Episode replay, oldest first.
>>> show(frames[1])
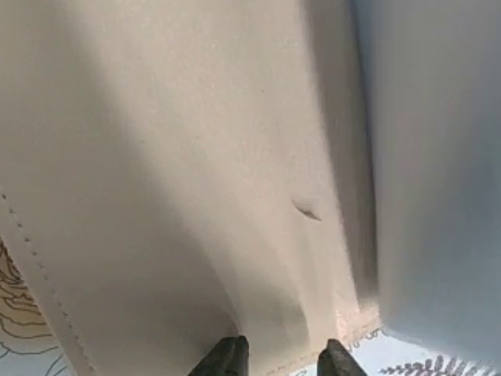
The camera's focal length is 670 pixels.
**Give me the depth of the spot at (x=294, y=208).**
Somewhere near 137 mm.

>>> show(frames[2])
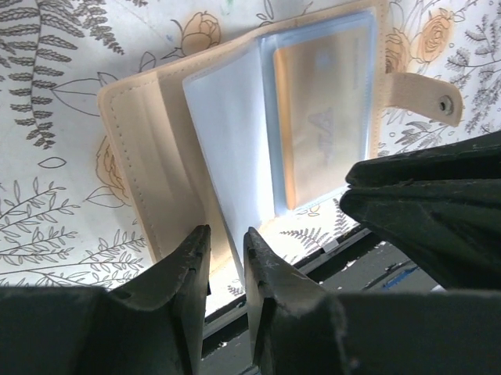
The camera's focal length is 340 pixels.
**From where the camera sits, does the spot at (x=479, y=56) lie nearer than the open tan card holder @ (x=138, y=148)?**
No

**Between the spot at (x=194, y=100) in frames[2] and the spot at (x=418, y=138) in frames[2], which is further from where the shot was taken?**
It's the spot at (x=418, y=138) in frames[2].

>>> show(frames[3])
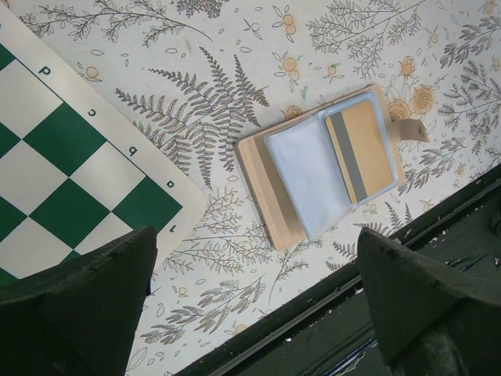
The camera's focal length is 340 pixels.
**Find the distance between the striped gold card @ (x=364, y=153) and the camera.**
I'd say 312 mm.

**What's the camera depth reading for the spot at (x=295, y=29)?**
About 288 mm from the camera.

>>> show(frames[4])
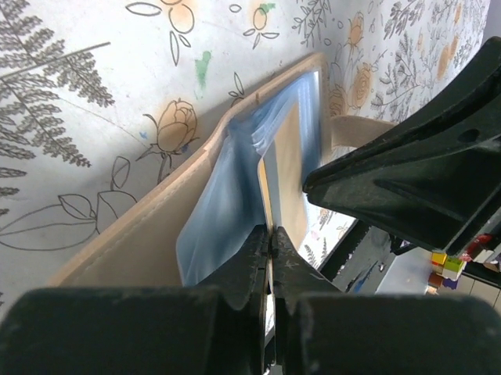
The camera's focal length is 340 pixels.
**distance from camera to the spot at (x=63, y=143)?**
Close to 93 mm.

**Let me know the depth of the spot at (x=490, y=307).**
Somewhere near 32 mm.

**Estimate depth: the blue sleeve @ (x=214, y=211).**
Approximately 131 mm.

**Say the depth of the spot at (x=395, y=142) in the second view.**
I'd estimate 233 mm.

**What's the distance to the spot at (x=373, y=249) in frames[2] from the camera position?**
276 mm from the camera.

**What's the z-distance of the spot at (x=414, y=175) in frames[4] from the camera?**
I'd estimate 154 mm.

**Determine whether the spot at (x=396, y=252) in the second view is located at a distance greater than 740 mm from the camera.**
No

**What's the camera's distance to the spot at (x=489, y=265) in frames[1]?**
Roughly 131 mm from the viewpoint.

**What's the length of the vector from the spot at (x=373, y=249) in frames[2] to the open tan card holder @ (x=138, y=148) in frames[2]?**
It's about 218 mm.

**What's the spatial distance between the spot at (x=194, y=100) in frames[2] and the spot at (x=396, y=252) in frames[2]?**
About 247 mm.

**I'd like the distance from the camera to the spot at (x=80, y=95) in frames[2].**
It's about 121 mm away.

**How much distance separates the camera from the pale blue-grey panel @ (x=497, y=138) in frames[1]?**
I'd estimate 119 mm.

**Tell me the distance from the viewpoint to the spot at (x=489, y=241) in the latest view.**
The camera is 161 mm from the spot at (x=489, y=241) in the latest view.

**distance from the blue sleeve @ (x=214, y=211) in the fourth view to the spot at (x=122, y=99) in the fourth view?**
It's about 52 mm.

